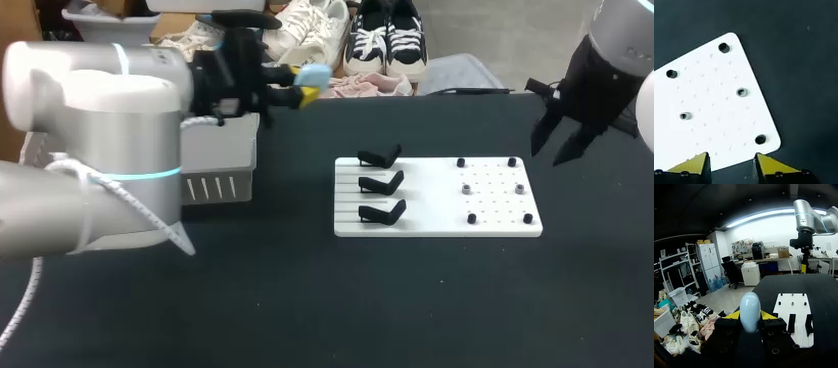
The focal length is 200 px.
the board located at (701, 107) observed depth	247 mm
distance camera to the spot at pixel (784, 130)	234 mm
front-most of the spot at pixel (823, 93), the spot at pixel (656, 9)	the spot at pixel (823, 93)
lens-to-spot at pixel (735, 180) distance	241 mm
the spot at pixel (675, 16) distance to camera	275 mm
